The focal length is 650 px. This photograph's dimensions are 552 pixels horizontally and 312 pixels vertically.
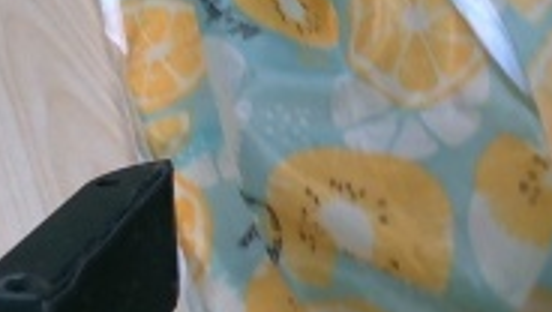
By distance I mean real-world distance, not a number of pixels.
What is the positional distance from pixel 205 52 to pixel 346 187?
61 mm

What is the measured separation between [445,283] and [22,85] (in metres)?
0.17

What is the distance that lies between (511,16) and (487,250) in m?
0.06

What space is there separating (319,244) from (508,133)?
5.2 cm

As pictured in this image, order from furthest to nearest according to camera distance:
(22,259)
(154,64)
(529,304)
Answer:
(154,64) → (529,304) → (22,259)

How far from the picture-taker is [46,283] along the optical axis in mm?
67

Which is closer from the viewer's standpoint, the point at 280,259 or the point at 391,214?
the point at 391,214

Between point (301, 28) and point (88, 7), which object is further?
point (88, 7)

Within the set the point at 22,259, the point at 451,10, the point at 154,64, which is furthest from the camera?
the point at 154,64

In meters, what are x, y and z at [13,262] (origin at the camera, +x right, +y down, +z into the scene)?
(-0.027, 0.011, 0.072)

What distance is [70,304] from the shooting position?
68 millimetres

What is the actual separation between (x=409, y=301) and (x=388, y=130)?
0.137 feet

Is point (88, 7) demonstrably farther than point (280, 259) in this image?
Yes

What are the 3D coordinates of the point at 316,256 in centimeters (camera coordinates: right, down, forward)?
(1.1, 2.5, 16.3)

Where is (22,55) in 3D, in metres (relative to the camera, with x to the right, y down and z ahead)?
(-0.090, -0.036, 0.248)

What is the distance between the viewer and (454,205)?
0.474ft

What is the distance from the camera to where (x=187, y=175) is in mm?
214

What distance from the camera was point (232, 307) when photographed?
0.19m

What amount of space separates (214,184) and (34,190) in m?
0.06

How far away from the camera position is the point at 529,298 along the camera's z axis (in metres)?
0.12

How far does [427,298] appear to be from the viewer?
145 mm

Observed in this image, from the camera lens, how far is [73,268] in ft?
0.23

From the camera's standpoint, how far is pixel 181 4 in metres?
0.25
